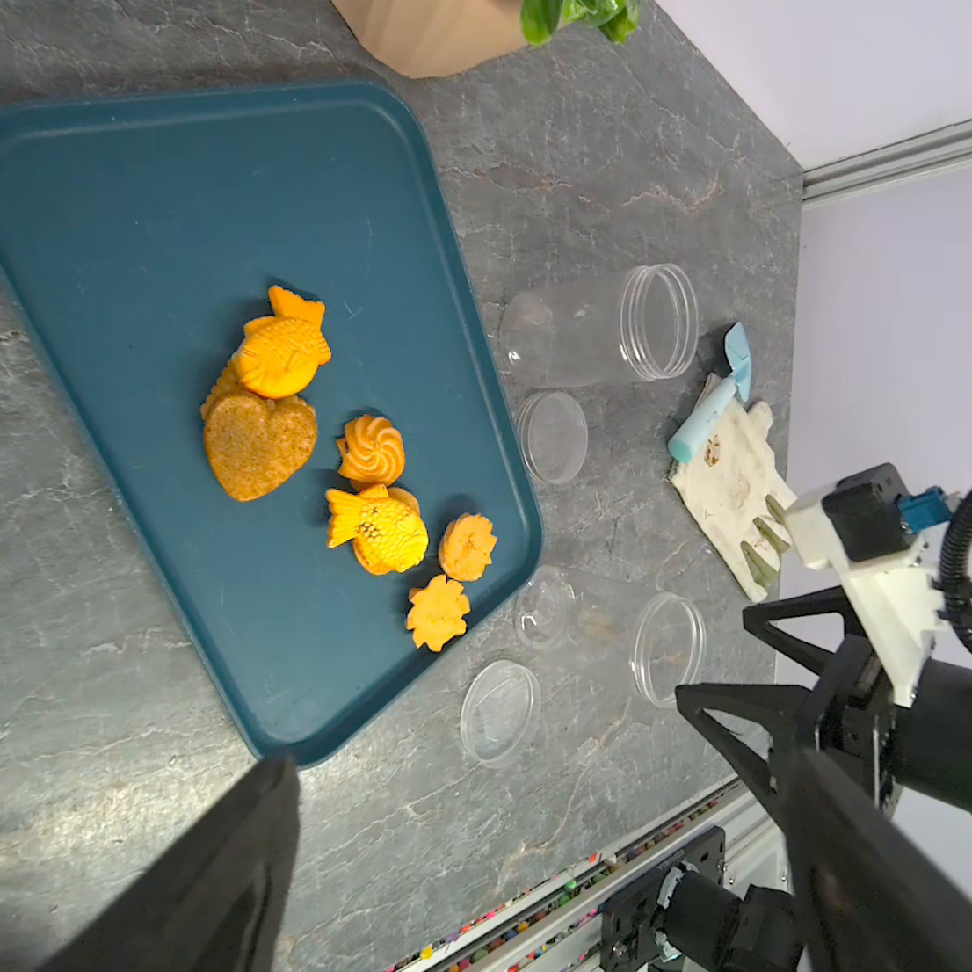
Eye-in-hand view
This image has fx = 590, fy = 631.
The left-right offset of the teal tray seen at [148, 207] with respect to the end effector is 16.7cm left.
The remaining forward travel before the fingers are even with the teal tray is 21.7cm.
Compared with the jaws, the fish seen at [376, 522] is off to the left.
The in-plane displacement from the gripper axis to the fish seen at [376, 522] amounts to 8.0cm left and 8.5cm down.
